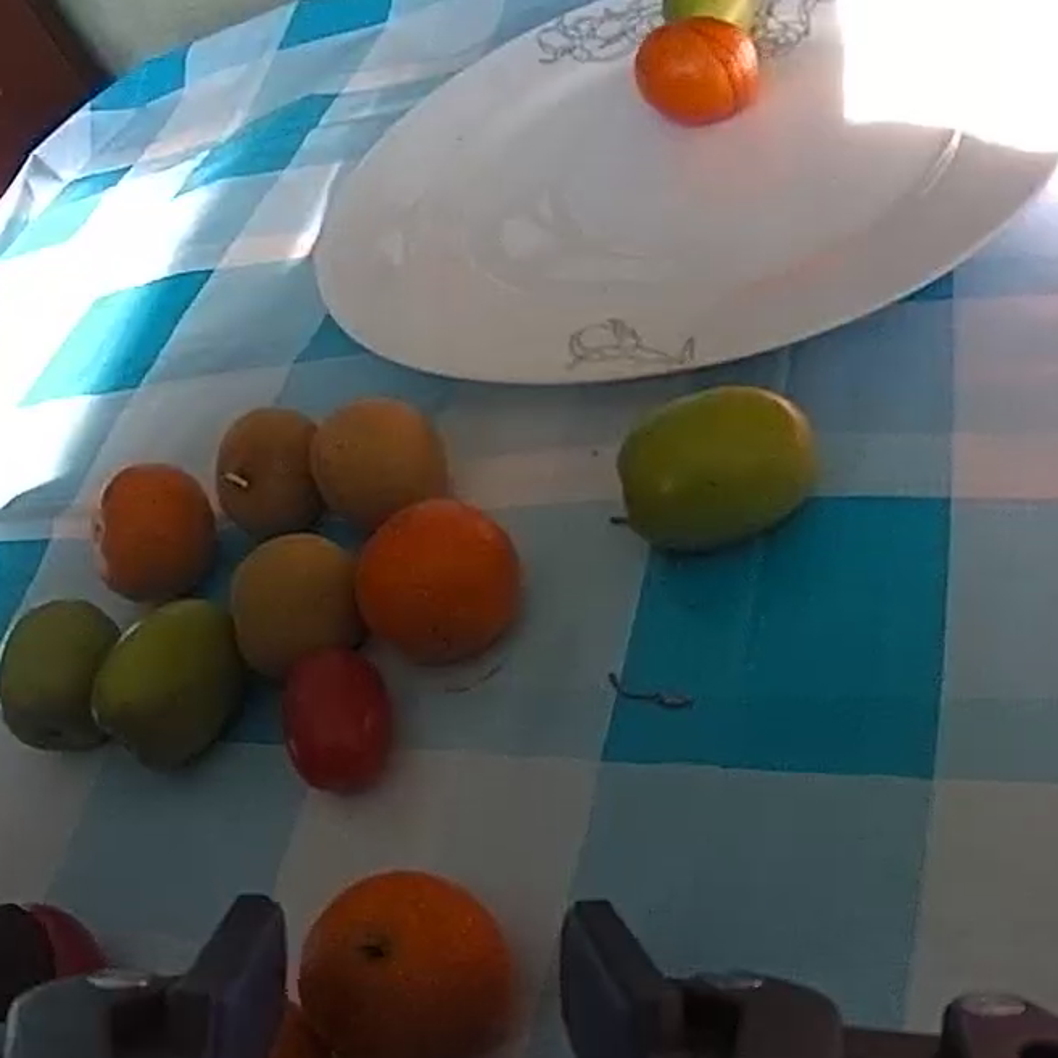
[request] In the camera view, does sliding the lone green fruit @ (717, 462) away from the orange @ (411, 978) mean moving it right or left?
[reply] right
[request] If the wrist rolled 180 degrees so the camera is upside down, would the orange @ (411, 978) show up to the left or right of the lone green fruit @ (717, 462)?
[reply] right
